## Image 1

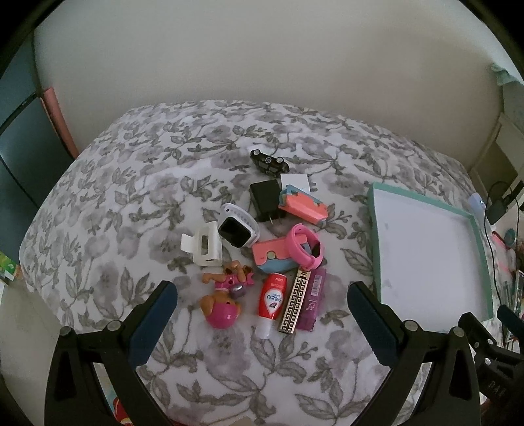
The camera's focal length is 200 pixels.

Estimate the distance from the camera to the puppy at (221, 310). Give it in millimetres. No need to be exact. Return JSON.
{"answer_mm": 189}
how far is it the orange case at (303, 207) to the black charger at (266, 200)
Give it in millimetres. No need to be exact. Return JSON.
{"answer_mm": 52}
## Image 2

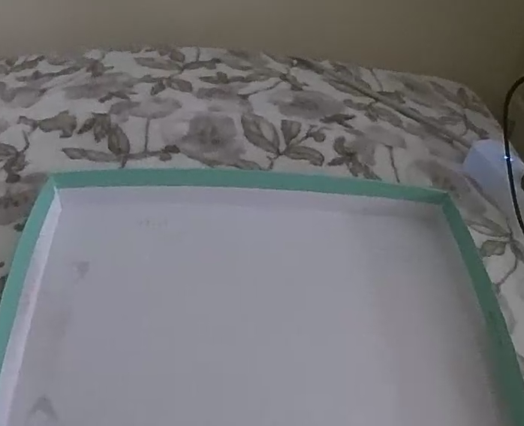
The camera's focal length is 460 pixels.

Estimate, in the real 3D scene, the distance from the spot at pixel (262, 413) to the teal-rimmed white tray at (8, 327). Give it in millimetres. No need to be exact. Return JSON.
{"answer_mm": 145}
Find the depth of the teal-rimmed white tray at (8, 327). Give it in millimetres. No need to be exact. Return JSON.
{"answer_mm": 216}
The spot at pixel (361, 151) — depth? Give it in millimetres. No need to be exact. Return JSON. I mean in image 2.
{"answer_mm": 406}
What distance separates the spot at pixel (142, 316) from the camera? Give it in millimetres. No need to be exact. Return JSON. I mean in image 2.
{"answer_mm": 254}
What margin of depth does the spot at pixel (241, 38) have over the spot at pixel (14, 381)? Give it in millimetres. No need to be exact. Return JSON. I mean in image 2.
{"answer_mm": 362}
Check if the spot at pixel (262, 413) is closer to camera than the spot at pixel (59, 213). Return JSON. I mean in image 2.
{"answer": true}
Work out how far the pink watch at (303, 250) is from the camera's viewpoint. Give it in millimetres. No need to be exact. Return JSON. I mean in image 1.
{"answer_mm": 219}
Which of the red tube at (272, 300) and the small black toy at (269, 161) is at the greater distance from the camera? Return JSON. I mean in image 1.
{"answer": "small black toy"}
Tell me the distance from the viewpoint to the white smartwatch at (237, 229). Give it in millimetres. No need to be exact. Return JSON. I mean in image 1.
{"answer_mm": 240}
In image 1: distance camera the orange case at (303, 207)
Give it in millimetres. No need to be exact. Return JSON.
{"answer_mm": 255}
